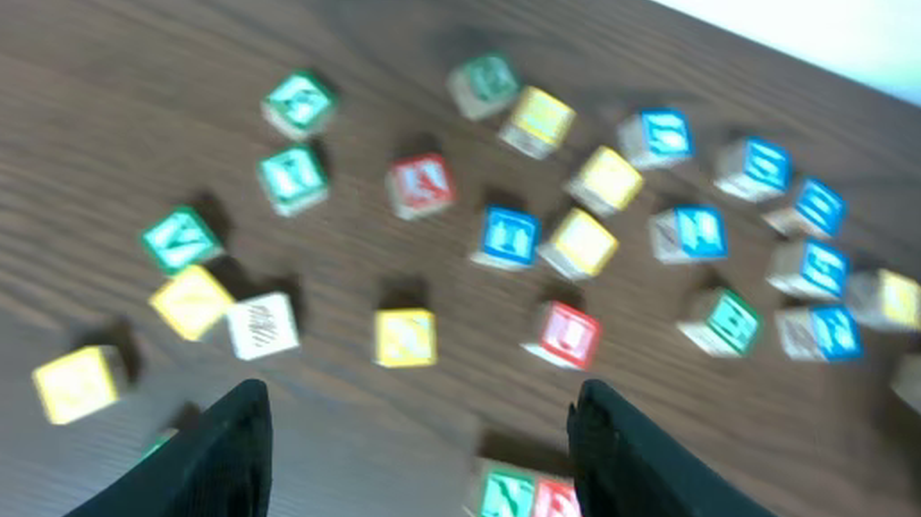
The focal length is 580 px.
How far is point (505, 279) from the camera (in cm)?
37.6
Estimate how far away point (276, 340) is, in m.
0.31
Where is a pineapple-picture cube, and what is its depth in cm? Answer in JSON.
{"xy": [605, 183], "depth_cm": 37.2}
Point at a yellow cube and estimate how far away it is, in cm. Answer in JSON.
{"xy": [192, 303], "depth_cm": 31.0}
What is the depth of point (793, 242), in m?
0.42
